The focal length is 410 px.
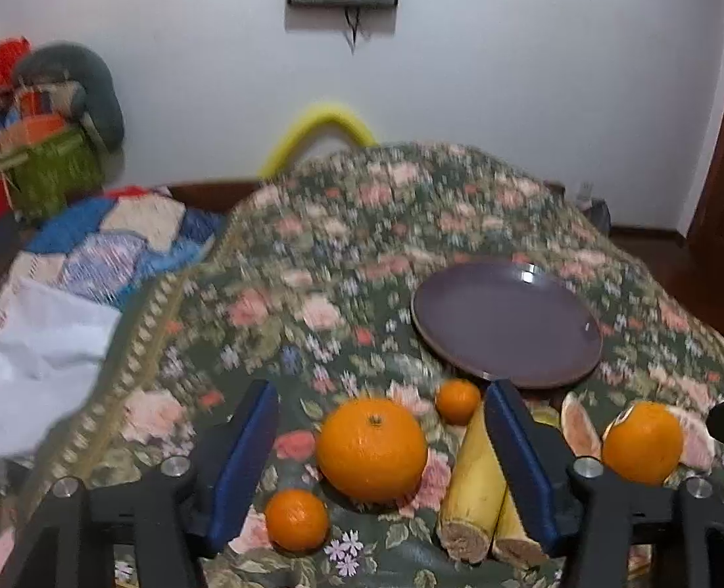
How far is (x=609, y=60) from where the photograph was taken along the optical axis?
53.14 inches

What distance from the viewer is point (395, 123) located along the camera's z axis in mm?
1510

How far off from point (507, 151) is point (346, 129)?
70.9 centimetres

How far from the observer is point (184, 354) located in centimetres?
35.9

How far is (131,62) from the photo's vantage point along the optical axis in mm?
1219

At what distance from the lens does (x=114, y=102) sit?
125.1cm

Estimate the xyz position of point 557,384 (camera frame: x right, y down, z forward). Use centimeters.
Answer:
(15.9, 7.5, 29.9)

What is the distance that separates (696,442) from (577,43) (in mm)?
1740

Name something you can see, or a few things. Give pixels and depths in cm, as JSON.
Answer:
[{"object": "purple plate", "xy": [506, 325], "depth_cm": 37.9}, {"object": "small orange", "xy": [296, 519], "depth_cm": 19.3}, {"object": "green basket", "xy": [52, 175], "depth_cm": 107.8}]

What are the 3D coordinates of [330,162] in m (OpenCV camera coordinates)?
(-0.064, -0.259, 0.770)

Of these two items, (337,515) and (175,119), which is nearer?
(337,515)

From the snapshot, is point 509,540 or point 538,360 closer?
point 509,540

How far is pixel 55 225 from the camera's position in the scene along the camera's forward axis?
0.75 meters

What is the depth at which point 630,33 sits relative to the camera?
4.132 ft

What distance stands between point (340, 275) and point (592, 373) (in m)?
0.28

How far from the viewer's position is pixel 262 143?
4.925ft

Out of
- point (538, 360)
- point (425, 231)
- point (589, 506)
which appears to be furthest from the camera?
point (425, 231)

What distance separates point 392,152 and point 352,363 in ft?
1.82
